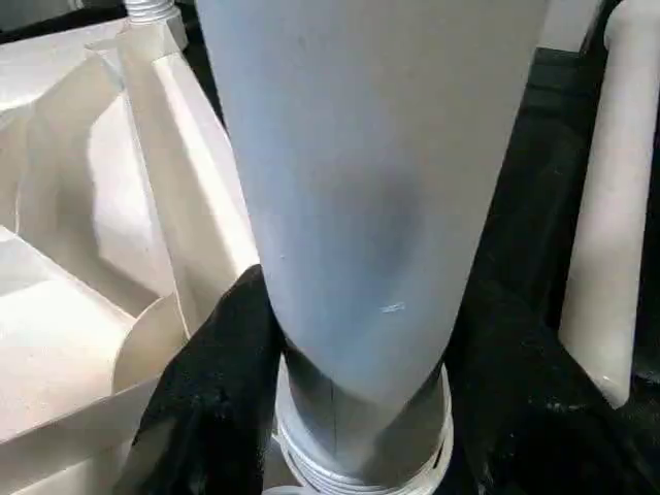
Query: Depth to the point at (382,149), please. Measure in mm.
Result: 46 mm.
